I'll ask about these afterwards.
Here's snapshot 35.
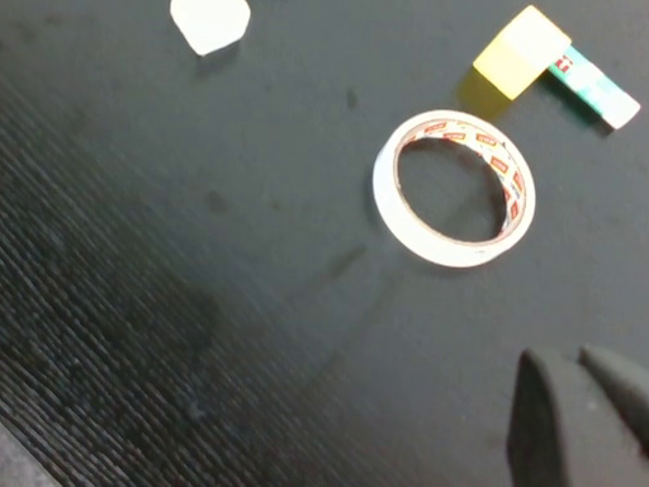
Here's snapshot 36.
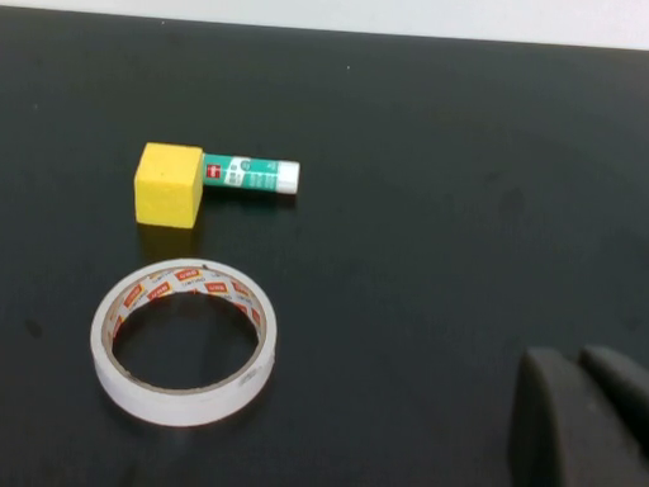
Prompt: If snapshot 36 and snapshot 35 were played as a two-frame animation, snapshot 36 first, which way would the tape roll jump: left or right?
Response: Right

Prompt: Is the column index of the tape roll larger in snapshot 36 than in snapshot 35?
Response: No

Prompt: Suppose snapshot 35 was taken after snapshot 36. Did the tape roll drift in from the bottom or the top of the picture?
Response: The bottom

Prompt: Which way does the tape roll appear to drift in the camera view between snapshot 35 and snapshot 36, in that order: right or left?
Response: Left

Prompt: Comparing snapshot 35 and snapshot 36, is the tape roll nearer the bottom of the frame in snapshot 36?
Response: Yes

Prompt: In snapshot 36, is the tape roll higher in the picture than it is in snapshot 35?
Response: No

